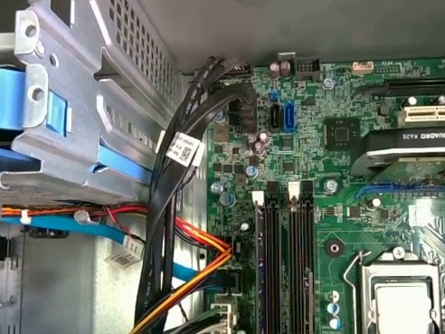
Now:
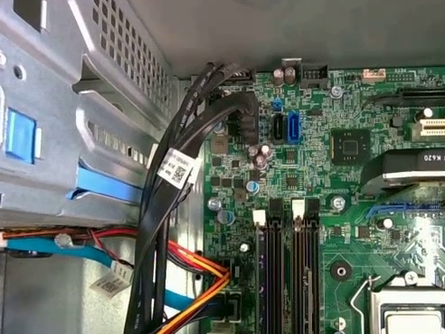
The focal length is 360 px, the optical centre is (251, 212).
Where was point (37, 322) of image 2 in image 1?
[53, 301]
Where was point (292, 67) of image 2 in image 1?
[287, 61]
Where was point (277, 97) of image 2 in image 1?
[273, 89]
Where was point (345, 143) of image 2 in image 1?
[336, 130]
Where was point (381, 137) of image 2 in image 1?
[370, 124]
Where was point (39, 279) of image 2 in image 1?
[54, 260]
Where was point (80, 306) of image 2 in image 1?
[93, 285]
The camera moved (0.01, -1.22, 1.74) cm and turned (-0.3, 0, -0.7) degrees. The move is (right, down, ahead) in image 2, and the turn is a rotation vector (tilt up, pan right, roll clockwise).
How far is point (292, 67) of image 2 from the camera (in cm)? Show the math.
Same point in image 1: (287, 61)
Lens distortion: small
With the camera's turn undone = (287, 61) rotated by (0.3, 0, 0.7) degrees = (289, 59)
Parallax in y = 59 - 67 = -8 px, too small to triangulate
Estimated depth ≈ 21.3 cm
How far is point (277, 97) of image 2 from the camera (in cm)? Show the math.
Same point in image 1: (273, 89)
Lens distortion: small
With the camera's turn undone = (273, 89) rotated by (0.3, 0, 0.7) degrees = (275, 87)
Parallax in y = 87 - 97 = -10 px
Pixels from centre = 87 - 212 = -125 px
Depth = (focal length * move down - pixels from centre * move ahead) / parallax = (360 * (-1.22) - (-125) * 1.74) / (-10) = (-439.2 - (-217.5)) / (-10) = -221.7 / (-10) = 22.2 cm
